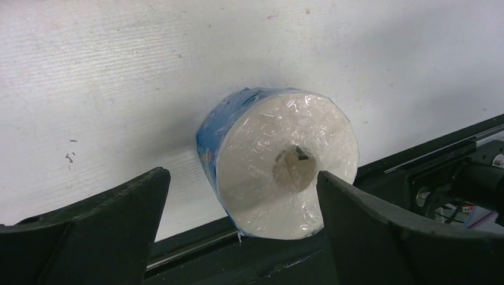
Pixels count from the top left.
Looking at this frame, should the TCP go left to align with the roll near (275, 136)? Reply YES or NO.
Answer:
NO.
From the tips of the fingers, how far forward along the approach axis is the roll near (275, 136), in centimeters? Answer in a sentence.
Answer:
The approach-axis offset between the TCP and the roll near (275, 136) is 3.1 cm.
